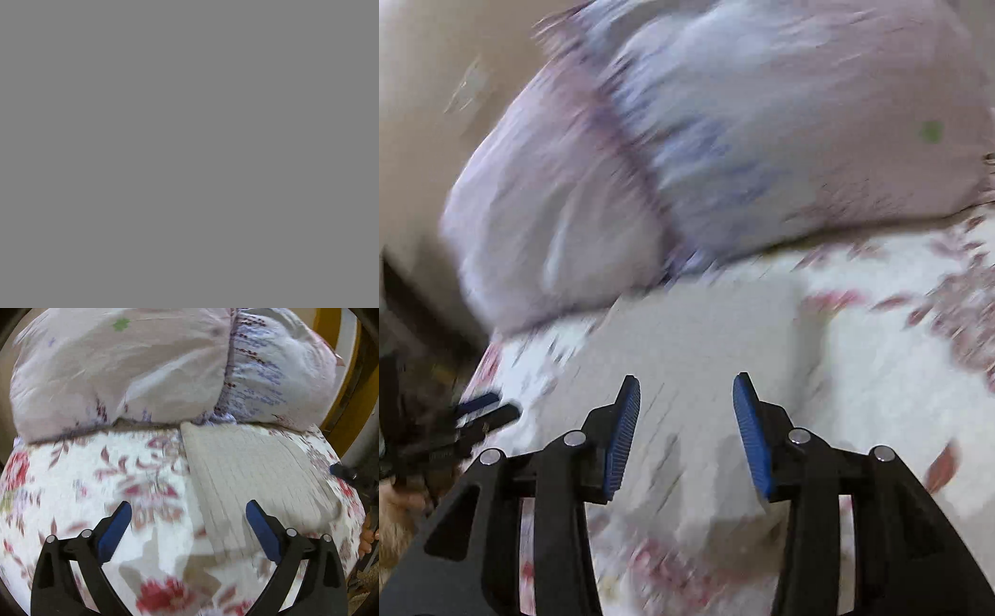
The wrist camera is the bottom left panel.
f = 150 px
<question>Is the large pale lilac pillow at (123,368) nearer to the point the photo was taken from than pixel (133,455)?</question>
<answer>yes</answer>
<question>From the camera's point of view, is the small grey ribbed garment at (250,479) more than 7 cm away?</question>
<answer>yes</answer>
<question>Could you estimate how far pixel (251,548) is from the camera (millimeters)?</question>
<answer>110 mm</answer>
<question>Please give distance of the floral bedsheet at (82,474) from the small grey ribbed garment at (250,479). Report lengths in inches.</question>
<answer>8.8 in</answer>
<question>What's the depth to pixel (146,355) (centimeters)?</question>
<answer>14.9 cm</answer>
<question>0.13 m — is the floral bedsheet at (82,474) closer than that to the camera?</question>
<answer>no</answer>
